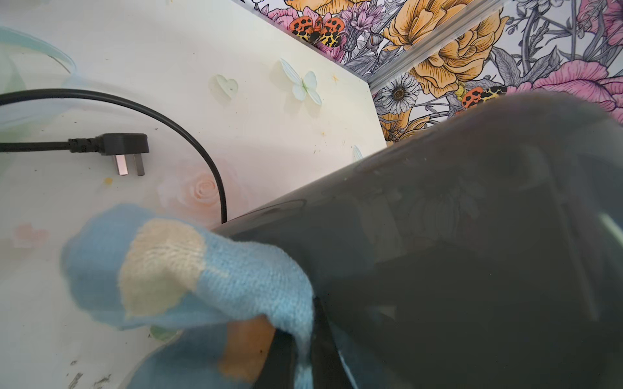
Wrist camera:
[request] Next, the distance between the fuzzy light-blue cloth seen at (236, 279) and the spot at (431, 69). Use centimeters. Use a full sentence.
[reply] The estimated distance from the spot at (431, 69) to the fuzzy light-blue cloth seen at (236, 279) is 81.2 centimeters.
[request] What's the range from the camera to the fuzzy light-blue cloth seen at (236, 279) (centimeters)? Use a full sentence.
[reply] The camera is separated from the fuzzy light-blue cloth seen at (236, 279) by 7.7 centimeters.
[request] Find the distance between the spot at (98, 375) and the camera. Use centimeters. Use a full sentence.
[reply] The camera is separated from the spot at (98, 375) by 16.4 centimeters.
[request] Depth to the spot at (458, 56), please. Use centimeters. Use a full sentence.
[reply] The range from the camera to the spot at (458, 56) is 61.7 centimeters.
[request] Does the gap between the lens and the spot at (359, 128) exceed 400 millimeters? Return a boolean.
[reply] true
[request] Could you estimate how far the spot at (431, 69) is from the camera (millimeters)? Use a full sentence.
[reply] The depth of the spot at (431, 69) is 670 millimeters.
